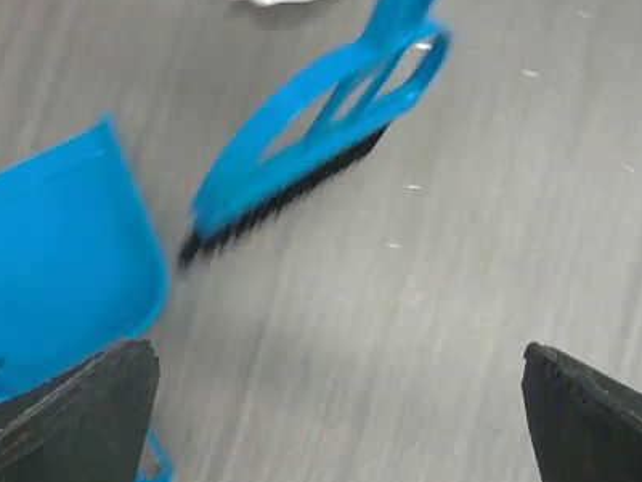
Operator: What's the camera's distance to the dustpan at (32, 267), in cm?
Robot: 33.1
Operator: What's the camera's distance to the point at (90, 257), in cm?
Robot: 33.3
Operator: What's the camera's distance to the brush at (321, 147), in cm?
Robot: 20.0
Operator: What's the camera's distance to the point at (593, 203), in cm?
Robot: 35.0
